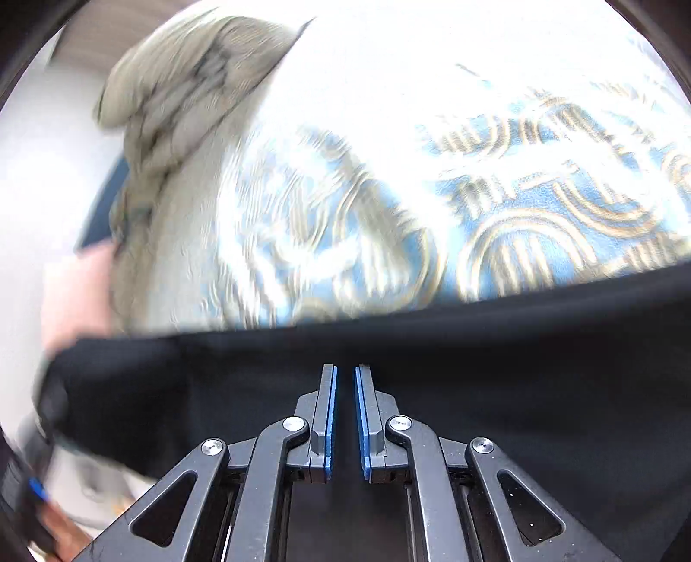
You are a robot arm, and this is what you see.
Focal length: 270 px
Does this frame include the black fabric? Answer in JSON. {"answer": true}
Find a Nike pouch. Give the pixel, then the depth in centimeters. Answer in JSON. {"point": null, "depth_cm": null}
